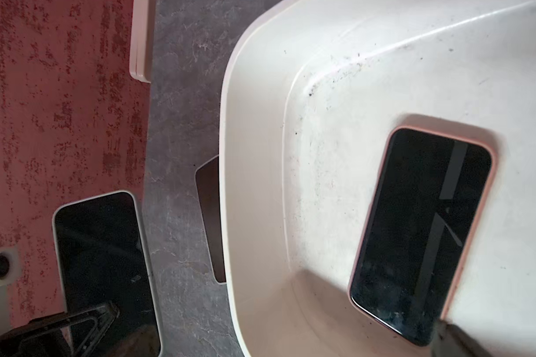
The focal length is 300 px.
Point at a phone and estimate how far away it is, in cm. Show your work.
Pixel: (435, 168)
Endpoints: (393, 329), (445, 135)
Size in the image = sqrt((445 - 393)**2 + (329 - 135)**2) = 201 px
Real size ~ 15.3 cm
Depth = focal length * real size / size in the image = 300 * 15.3 / 201 = 22.8 cm
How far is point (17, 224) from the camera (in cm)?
50.2
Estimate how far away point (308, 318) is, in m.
0.293
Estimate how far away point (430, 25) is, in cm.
21.6
